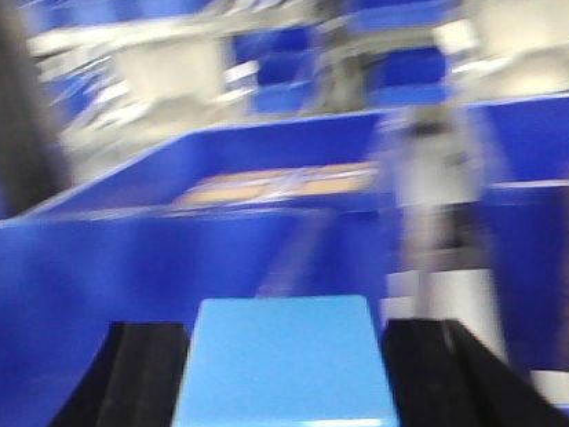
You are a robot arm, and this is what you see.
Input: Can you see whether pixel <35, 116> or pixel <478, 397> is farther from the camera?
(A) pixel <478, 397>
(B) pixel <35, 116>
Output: (B) pixel <35, 116>
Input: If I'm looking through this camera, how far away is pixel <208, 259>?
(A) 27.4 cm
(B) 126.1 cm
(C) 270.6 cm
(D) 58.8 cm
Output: (D) 58.8 cm
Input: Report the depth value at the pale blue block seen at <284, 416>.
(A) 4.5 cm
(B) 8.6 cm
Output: (B) 8.6 cm
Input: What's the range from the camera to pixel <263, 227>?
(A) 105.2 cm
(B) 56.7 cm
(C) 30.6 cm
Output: (B) 56.7 cm
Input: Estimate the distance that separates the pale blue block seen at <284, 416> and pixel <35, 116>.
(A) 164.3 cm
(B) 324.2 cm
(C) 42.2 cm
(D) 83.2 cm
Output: (D) 83.2 cm
